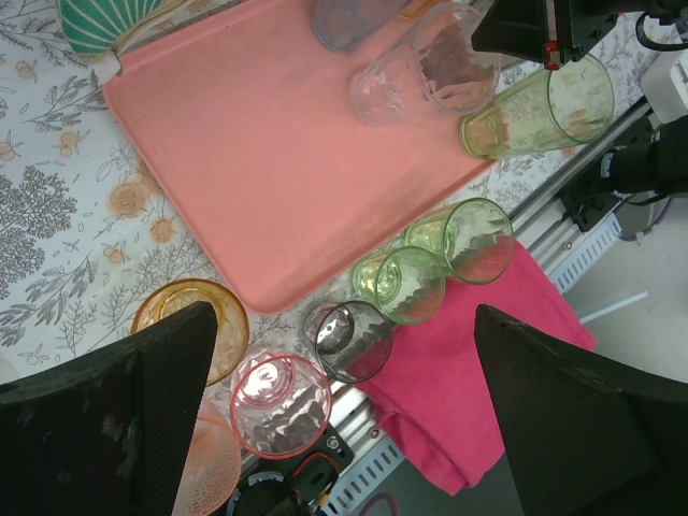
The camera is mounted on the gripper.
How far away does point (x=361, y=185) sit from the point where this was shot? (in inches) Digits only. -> 17.7
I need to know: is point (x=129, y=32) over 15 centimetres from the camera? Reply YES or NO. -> YES
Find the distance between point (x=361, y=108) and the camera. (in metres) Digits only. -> 0.437
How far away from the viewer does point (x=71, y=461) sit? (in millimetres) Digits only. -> 72
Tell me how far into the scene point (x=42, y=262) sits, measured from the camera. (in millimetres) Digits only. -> 352
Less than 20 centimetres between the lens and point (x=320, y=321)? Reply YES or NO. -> NO
